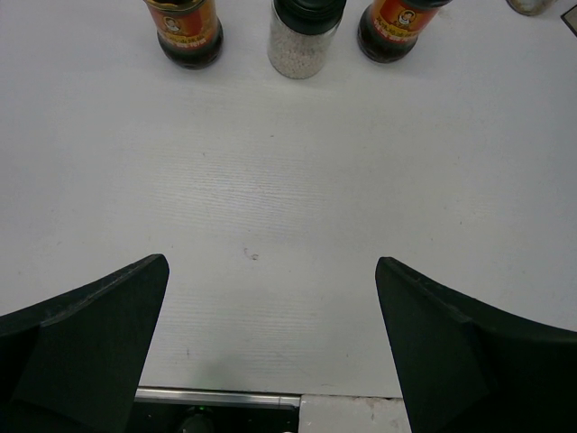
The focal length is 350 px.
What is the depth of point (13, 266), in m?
0.342
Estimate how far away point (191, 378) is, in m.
0.352
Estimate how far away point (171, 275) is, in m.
0.356
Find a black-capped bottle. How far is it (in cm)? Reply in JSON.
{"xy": [391, 24], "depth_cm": 33.1}
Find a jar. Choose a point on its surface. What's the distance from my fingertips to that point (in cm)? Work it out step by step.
Where the fingertips would meet: pixel (271, 262), depth: about 14.9 cm
Jar: pixel (303, 24), depth: about 28.7 cm
Ahead = object depth - fingertip depth = 28.7 - 14.9 = 13.8 cm
Right of the fingertips: about 2.1 cm
Down from the fingertips: about -17.9 cm
Straight-line distance = sqrt(ahead^2 + right^2 + down^2) = sqrt(13.8^2 + 2.1^2 + (-17.9)^2) = 22.7 cm
